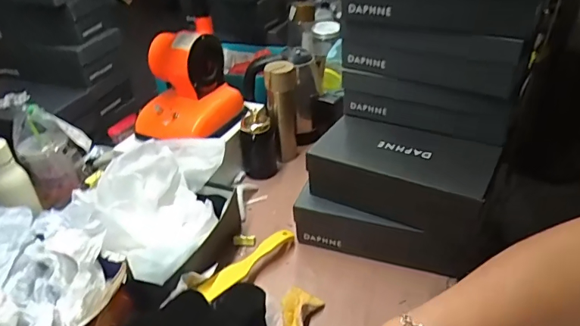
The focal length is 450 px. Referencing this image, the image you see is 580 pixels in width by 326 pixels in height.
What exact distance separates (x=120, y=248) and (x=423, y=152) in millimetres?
523

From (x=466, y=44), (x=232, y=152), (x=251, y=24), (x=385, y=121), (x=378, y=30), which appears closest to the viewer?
(x=466, y=44)

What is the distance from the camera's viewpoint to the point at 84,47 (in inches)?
40.66

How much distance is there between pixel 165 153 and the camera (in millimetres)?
829

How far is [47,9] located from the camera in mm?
969

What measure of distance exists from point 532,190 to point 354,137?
0.584 meters

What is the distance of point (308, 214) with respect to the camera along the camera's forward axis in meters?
0.811

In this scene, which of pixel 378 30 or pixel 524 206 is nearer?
pixel 378 30

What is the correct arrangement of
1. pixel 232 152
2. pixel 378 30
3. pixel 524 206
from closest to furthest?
pixel 378 30
pixel 232 152
pixel 524 206

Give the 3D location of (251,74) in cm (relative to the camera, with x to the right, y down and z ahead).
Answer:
(-9.5, -21.5, 109.1)

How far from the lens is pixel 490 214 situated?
1.135m

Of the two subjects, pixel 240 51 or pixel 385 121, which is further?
pixel 240 51

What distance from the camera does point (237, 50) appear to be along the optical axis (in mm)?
1327

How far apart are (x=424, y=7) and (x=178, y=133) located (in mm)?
538

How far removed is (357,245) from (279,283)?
0.506 feet

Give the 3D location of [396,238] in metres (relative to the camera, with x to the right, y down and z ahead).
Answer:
(0.181, 0.128, 0.762)

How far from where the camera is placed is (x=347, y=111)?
34.44 inches

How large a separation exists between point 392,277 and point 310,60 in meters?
0.547

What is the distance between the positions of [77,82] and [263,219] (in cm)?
56.8

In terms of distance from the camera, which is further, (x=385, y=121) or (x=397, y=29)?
(x=385, y=121)

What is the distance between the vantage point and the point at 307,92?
3.692ft

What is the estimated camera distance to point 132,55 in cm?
115.9

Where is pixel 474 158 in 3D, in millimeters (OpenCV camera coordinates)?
(290, -7, 704)
